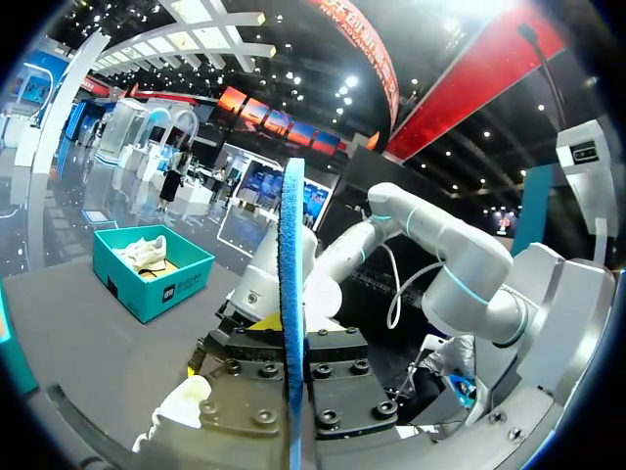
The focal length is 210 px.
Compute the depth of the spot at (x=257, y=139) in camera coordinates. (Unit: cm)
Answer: 584.5 centimetres.
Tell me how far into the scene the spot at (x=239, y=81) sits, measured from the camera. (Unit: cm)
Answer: 516.4 centimetres.
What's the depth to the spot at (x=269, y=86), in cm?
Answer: 514.7 centimetres.
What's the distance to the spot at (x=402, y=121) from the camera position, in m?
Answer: 4.305 metres.
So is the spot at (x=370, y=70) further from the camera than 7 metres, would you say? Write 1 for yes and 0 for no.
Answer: 0
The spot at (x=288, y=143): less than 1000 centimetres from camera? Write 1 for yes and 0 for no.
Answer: 1
